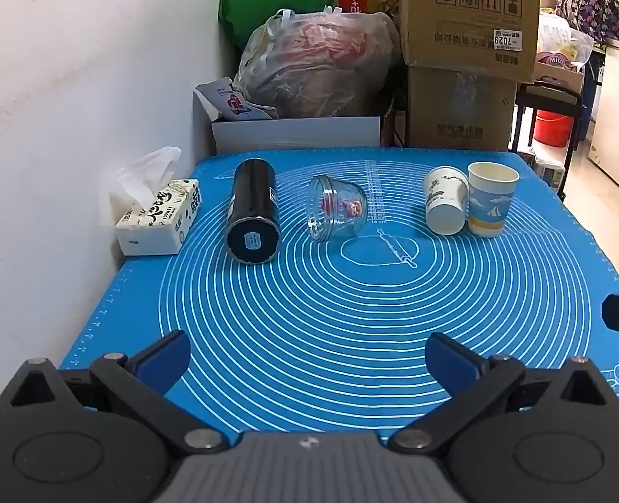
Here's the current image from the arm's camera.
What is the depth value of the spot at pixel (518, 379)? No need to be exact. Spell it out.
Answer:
seventy-three millimetres
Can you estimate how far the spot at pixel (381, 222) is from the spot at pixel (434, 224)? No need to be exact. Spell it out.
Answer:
seventy-seven millimetres
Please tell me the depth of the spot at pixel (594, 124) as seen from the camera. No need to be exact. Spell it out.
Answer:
one thousand seven hundred nine millimetres
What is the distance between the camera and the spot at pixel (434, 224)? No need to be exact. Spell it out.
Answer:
four hundred forty-seven millimetres
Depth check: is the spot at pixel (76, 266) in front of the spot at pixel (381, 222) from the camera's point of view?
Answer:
yep
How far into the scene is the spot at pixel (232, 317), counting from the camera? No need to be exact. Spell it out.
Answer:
three hundred sixty-seven millimetres
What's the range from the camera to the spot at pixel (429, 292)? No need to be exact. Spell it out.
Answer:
three hundred seventy-five millimetres
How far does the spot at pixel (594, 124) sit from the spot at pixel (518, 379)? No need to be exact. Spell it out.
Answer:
two thousand six hundred twenty-five millimetres
